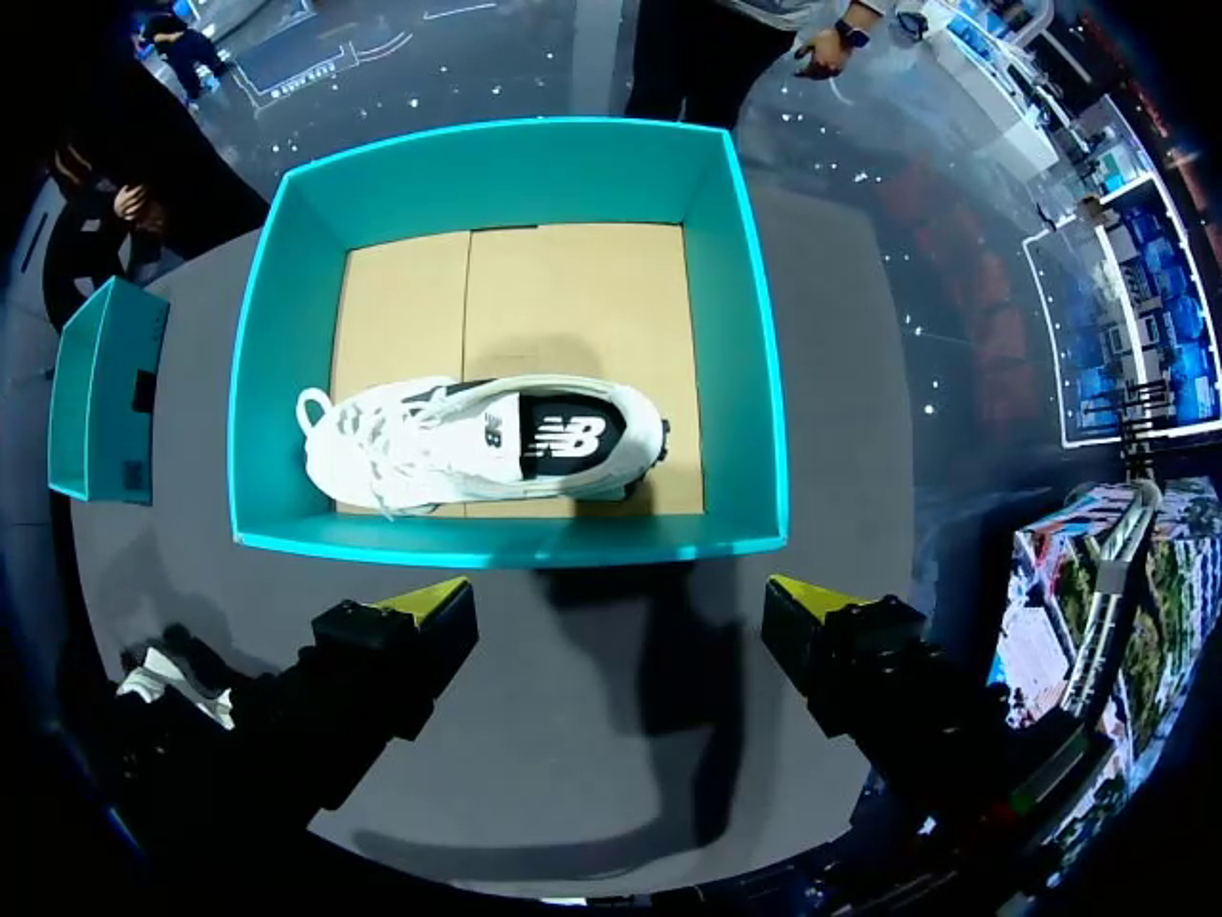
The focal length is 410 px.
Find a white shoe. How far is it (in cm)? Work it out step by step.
Location: (480, 442)
Endpoints: (479, 381), (488, 501)
Size in pixels = sqrt((488 - 479)**2 + (501 - 381)**2) = 120 px
True size ~ 7.3 cm
Depth = focal length * true size / size in pixels = 410 * 7.3 / 120 = 24.9 cm
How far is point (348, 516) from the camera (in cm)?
30.0
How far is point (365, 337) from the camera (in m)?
0.33
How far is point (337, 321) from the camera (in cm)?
32.5
